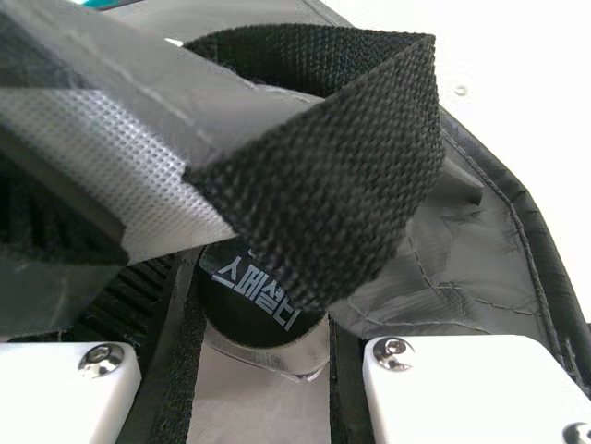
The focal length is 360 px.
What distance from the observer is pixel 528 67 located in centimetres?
35.8

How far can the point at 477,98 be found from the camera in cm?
36.5

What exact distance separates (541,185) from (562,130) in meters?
0.06

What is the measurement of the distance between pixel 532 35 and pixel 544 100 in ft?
0.28

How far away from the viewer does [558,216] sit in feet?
0.96

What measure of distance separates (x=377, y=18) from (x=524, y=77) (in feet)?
0.64

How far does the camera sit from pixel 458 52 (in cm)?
39.1

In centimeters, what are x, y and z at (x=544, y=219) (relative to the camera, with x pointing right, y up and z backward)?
(19.6, 0.1, -28.3)

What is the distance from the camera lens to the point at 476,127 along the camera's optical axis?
0.35 metres

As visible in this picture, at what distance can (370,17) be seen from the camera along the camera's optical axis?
459mm

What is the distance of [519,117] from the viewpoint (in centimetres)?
34.3

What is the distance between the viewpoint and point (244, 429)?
0.25 meters

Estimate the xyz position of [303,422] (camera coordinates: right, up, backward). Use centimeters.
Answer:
(0.5, -14.0, -25.1)

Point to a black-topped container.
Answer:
[254, 320]
